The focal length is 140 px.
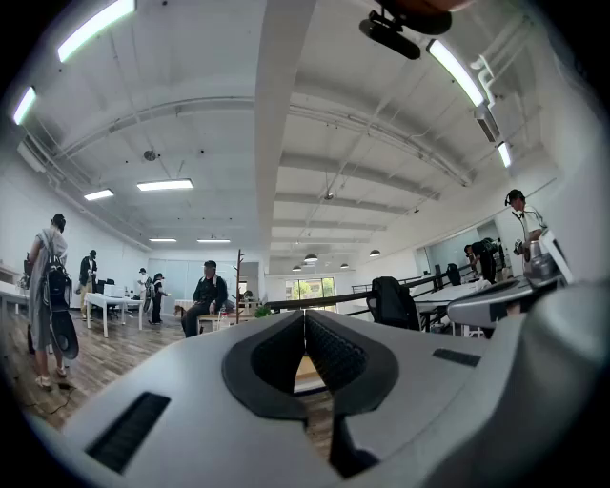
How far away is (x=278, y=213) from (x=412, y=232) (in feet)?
19.595

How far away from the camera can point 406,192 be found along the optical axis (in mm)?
4253

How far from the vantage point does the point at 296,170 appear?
3.370 metres

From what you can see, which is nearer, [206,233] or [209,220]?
[209,220]

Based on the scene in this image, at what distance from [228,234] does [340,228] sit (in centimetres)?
513.3

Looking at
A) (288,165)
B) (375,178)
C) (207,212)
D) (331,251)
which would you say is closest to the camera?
(288,165)

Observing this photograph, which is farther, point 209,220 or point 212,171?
point 209,220

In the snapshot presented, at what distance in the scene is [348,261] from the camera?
766.1 centimetres

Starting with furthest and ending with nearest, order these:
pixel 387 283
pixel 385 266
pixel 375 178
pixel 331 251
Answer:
pixel 331 251
pixel 385 266
pixel 375 178
pixel 387 283

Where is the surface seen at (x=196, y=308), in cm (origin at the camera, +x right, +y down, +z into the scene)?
(-169.7, 104.5, 183.4)

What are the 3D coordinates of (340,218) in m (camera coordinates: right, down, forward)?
(1.524, -0.993, 5.955)

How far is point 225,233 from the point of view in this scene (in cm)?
609.2

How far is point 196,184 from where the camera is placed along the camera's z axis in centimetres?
323.4

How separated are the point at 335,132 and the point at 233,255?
6.017 meters

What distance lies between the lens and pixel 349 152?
2.725 meters

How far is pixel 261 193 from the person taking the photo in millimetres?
1524

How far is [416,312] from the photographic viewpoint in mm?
1392

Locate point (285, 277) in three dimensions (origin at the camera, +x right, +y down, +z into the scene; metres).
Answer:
(-0.930, 1.725, 6.768)

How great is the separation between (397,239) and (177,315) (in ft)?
31.690

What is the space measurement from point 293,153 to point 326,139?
0.760 meters

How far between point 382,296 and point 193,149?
13.923ft

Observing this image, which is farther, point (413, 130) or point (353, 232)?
point (353, 232)

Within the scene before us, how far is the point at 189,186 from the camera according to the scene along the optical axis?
2087mm
